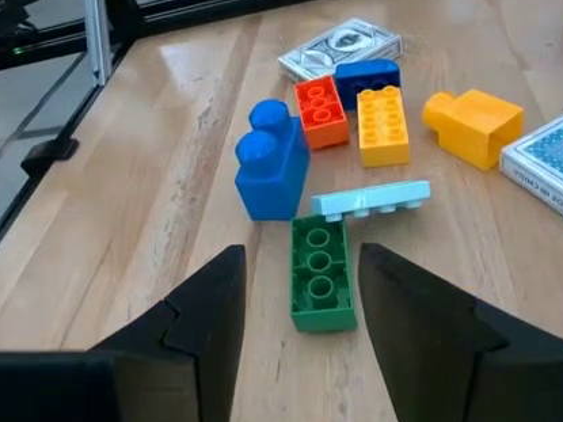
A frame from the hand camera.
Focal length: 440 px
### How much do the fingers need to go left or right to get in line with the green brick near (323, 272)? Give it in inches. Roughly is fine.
Something like 1 in to the right.

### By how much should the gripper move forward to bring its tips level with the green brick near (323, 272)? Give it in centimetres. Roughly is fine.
Still 10 cm.

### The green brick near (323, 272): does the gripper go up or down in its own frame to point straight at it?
Shift down.

